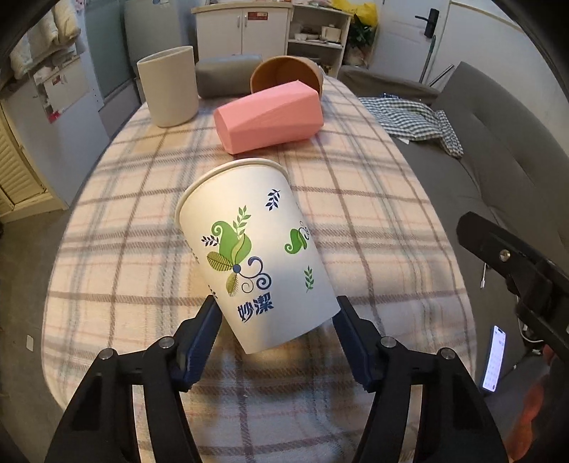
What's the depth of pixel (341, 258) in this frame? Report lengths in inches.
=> About 6.1 inches
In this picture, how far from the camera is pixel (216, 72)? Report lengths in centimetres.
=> About 23.8 centimetres
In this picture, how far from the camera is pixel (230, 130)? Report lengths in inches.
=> About 6.6 inches
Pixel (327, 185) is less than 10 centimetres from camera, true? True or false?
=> False
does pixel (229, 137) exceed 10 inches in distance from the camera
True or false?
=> False
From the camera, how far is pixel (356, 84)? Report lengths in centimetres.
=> About 75.1 centimetres
